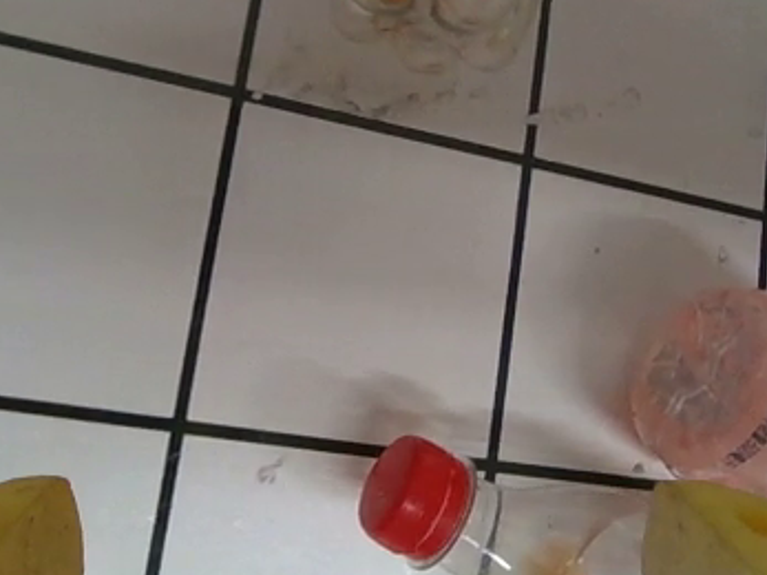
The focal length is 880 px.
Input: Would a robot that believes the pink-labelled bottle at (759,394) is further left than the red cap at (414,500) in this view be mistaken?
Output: yes
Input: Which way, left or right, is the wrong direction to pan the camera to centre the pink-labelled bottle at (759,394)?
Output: left
